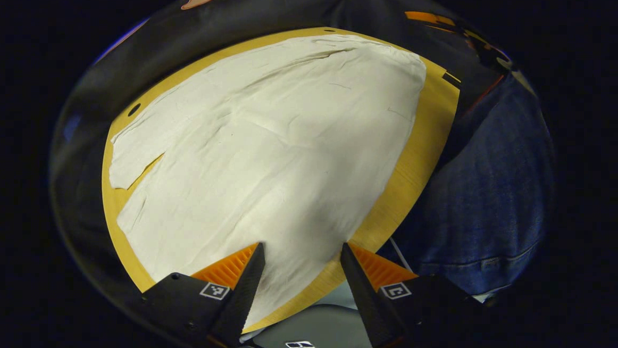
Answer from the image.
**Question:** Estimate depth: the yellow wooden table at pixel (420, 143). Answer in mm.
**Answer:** Roughly 186 millimetres.

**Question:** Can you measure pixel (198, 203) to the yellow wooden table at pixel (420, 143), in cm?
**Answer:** Somewhere around 27.8 centimetres.

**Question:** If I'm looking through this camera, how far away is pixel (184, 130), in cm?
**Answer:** It's 19.1 centimetres away.

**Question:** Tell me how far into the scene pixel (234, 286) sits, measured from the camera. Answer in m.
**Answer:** That's 0.072 metres.

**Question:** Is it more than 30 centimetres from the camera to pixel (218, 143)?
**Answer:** No

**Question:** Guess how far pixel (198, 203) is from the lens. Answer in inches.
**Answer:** Roughly 5.9 inches from the viewpoint.

